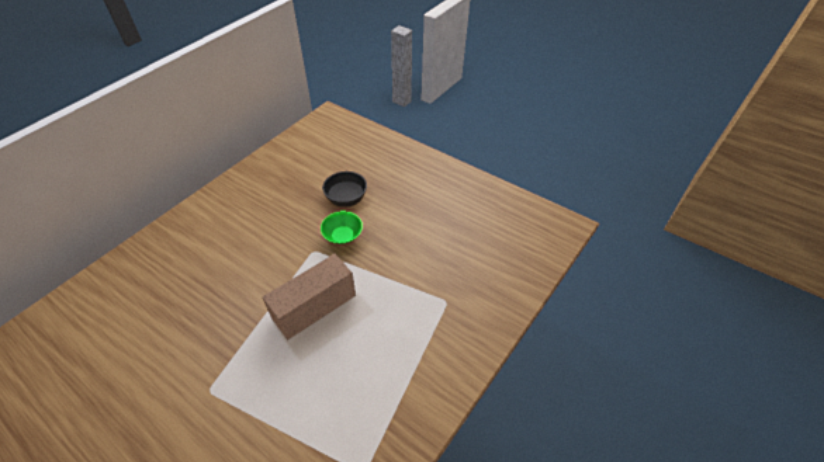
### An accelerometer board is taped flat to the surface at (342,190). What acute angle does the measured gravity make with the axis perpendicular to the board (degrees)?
Around 1 deg.

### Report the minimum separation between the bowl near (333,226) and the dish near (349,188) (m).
Around 0.032 m.

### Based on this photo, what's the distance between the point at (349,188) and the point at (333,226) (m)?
Around 0.120 m.

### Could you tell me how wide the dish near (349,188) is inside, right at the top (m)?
Around 0.090 m.

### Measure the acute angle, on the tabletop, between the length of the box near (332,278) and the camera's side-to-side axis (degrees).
Around 40 deg.

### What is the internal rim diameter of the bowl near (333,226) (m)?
Around 0.080 m.

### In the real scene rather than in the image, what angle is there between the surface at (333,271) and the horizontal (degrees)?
Around 0 deg.

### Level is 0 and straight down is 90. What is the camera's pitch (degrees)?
Around 48 deg.

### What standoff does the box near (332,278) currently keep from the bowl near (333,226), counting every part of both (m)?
Around 0.062 m.

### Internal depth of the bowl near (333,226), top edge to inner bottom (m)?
Around 0.023 m.

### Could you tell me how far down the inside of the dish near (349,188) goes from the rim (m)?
Around 0.021 m.

